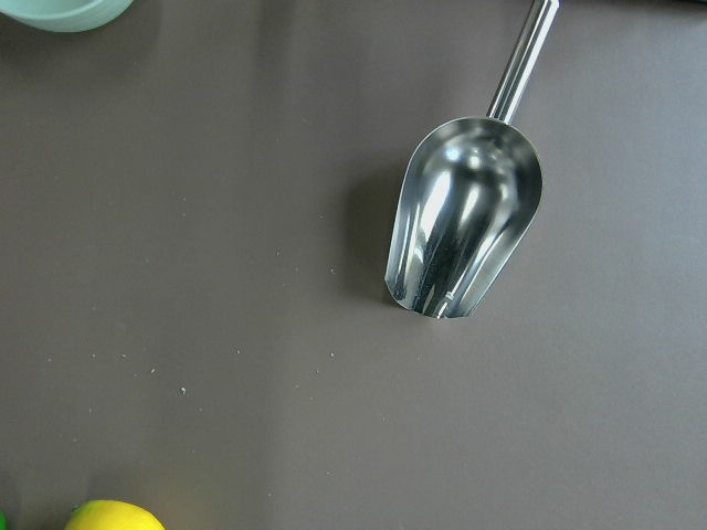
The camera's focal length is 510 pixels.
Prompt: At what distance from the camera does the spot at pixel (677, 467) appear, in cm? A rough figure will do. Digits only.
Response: 39

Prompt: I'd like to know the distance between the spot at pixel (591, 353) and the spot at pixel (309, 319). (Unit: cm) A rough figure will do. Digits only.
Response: 22

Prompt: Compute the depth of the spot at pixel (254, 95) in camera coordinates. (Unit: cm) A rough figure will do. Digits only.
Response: 40

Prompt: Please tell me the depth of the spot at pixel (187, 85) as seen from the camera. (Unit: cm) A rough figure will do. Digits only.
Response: 40

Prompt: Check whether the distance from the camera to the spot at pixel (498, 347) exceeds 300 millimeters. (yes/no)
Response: yes

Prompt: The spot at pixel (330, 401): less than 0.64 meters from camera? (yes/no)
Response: yes

